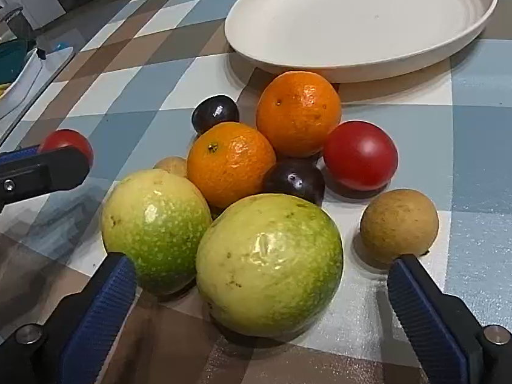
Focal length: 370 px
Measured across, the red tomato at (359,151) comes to 3.1 centimetres.
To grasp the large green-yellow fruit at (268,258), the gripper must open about 4.5 centimetres.
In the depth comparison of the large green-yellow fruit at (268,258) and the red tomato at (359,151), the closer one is the large green-yellow fruit.
